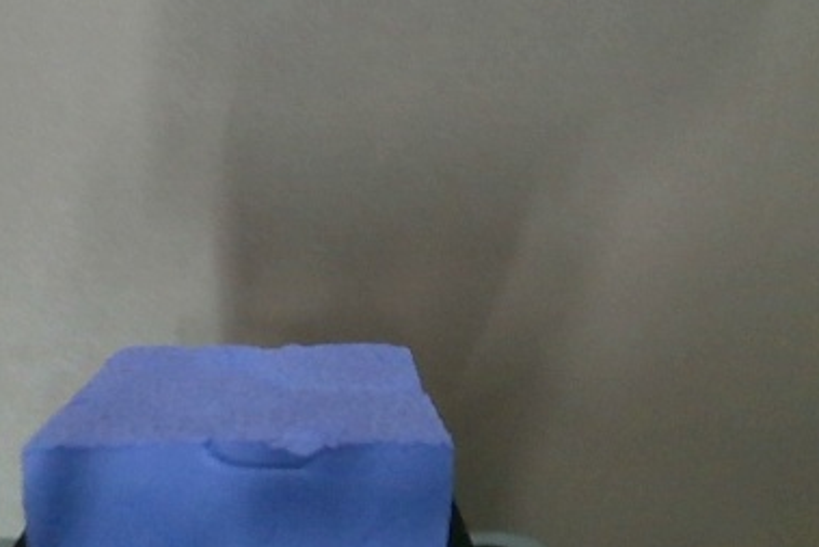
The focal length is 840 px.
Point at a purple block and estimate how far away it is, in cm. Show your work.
Location: (236, 507)
Edge pixels: (27, 518), (448, 518)
Apparent size = 448 - 27 = 421 px
Physical size ~ 5.5 cm
Distance from the camera = focal length * physical size / apparent size = 840 * 5.5 / 421 = 11.0 cm
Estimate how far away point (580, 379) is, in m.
0.223
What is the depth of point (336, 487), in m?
0.108
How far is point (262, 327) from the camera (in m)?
0.217
